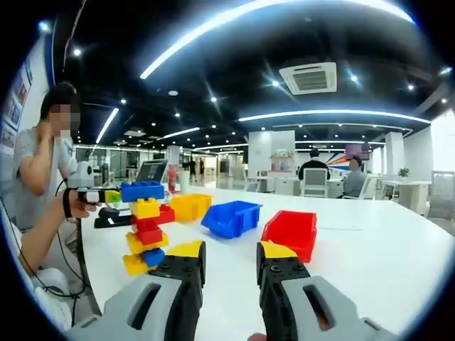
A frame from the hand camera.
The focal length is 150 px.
How wide is the blue bin at pixel (237, 213) from the gripper's point of view?
6.8 in.

I want to know how far the blue bin at pixel (237, 213) is from the camera.
15.5 in.

What depth would a depth sensor at the camera report for the yellow block at pixel (143, 209)?
6.4 in.

